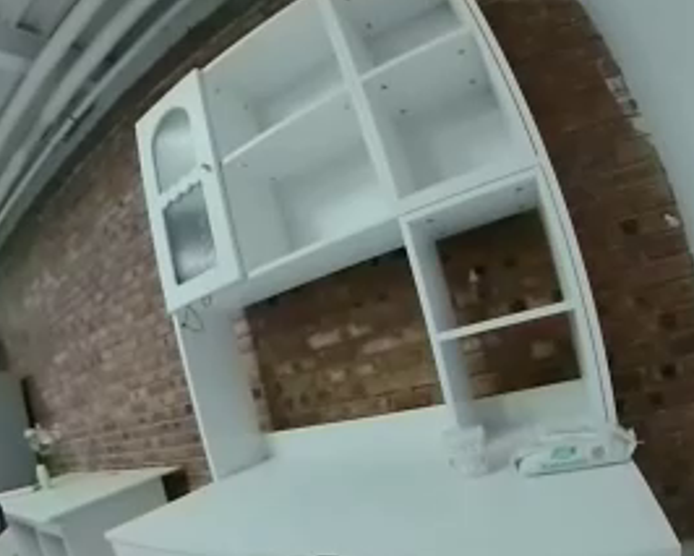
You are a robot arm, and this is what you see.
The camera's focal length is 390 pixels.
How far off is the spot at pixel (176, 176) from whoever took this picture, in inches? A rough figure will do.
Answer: 42 inches
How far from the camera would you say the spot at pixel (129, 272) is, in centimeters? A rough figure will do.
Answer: 161 centimeters
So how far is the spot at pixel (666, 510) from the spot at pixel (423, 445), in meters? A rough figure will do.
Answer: 0.67 meters
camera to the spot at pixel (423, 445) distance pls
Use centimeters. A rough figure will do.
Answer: 88 centimeters
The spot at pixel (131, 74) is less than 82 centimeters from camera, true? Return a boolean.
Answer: false
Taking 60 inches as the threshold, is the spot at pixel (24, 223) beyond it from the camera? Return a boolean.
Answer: true
